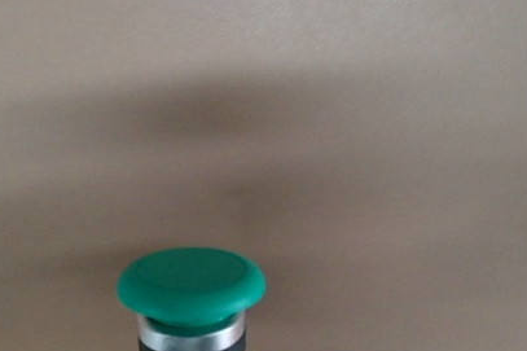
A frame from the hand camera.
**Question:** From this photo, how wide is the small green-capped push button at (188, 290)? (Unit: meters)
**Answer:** Something like 0.038 m.

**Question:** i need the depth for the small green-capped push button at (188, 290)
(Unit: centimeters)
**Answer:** 12.6 cm from the camera.

